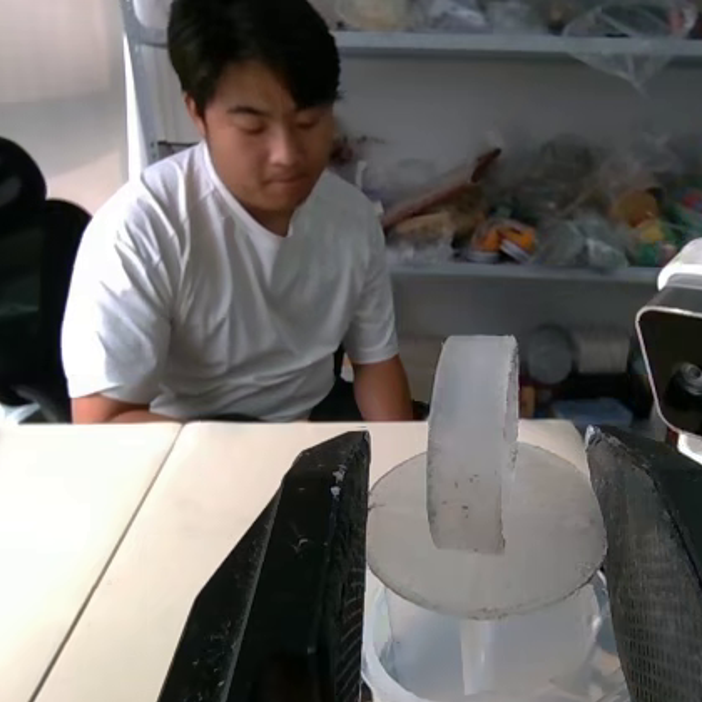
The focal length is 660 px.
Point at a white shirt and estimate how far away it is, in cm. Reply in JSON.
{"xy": [201, 313], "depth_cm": 88.0}
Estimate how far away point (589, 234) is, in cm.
149.0
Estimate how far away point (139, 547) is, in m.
0.463
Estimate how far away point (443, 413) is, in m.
0.094
